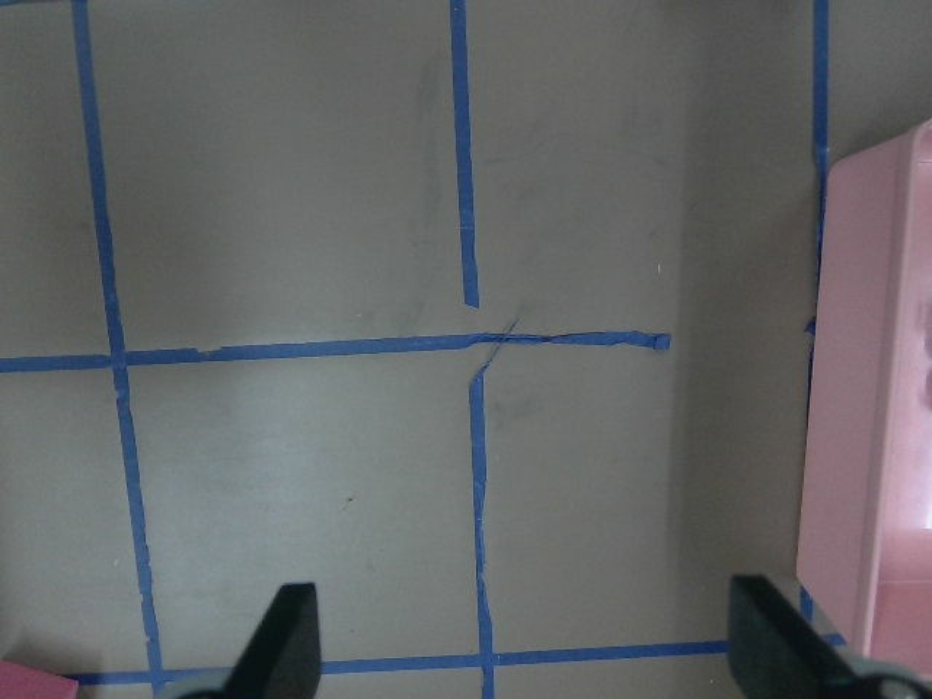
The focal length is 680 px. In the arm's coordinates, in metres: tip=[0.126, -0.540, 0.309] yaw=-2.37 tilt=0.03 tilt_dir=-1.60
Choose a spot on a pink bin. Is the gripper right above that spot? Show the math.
Pink bin: pixel (865, 527)
Spot straight below the gripper: (479, 398)
Gap right in the picture ≈ 0.222 m
Gap up in the picture ≈ -0.069 m
Picture right, in the arm's axes = (cos(yaw), sin(yaw)) = (cos(-2.37), sin(-2.37)) = (-0.717, -0.697)
Picture up, in the arm's axes = (-sin(yaw), cos(yaw)) = (0.697, -0.717)
Move = gap right × picture right + gap up × picture up = 0.222 × (-0.717, -0.697) + (-0.069) × (0.697, -0.717) = (-0.207, -0.105) m
New position = tip + move = (0.126, -0.540) + (-0.207, -0.105) = (-0.081, -0.645) m
Length of the move = √((-0.207)² + (-0.105)²) = 0.232 m
Lined up (within 0.02 m)? 0.232 ≥ 0.02, so no
